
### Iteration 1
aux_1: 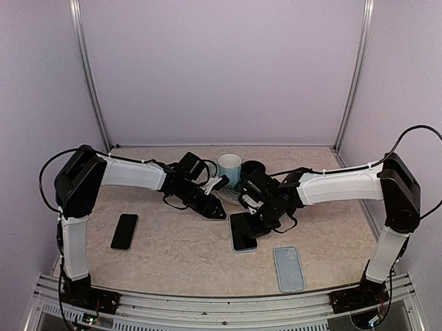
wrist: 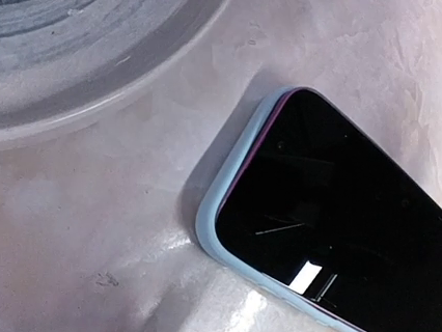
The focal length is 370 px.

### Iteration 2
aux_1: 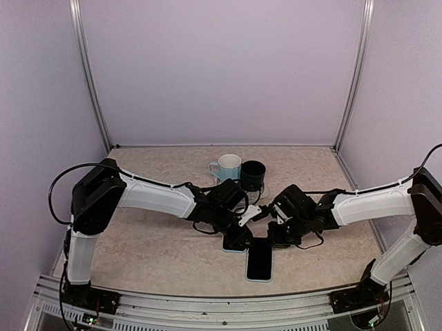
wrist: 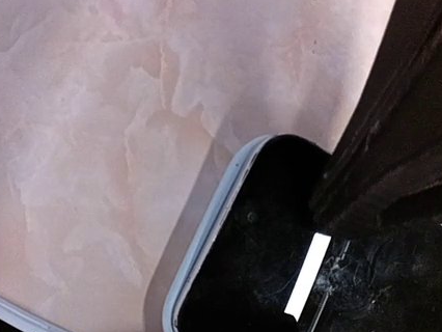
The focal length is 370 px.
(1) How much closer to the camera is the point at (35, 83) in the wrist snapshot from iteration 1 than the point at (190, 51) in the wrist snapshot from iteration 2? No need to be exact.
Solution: 1 inch
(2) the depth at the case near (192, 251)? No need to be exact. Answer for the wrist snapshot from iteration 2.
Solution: ~4 inches
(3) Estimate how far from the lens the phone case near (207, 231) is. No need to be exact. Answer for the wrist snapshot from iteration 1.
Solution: ~5 inches
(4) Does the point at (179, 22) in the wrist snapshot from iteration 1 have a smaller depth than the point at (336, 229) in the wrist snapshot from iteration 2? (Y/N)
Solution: N
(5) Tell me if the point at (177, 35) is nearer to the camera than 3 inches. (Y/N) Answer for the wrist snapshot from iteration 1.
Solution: N
